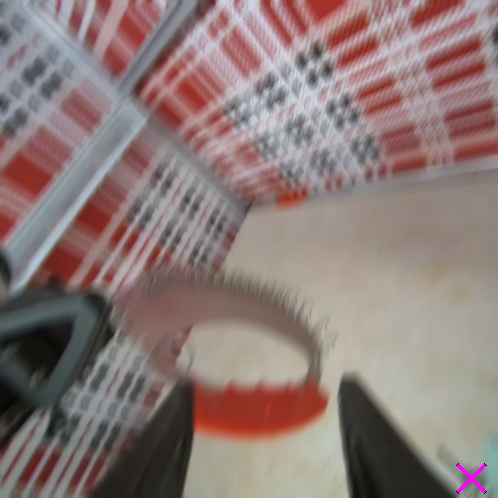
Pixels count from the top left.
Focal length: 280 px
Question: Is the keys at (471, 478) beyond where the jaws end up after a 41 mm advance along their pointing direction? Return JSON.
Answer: {"value": true}

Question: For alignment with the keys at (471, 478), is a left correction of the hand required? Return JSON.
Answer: {"value": false}

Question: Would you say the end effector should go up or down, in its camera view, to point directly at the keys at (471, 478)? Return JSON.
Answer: {"value": "down"}

